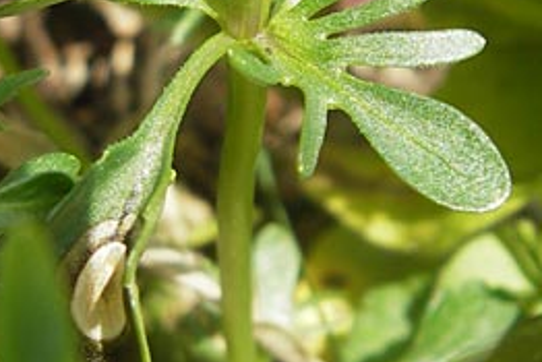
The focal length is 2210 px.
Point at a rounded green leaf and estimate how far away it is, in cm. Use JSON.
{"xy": [427, 143], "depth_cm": 17.0}
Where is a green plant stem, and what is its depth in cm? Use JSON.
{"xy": [238, 230], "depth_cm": 18.5}
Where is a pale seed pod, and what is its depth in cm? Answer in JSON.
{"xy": [102, 294], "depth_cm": 16.8}
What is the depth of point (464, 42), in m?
0.17
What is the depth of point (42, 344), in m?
0.12
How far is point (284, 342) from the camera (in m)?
0.22
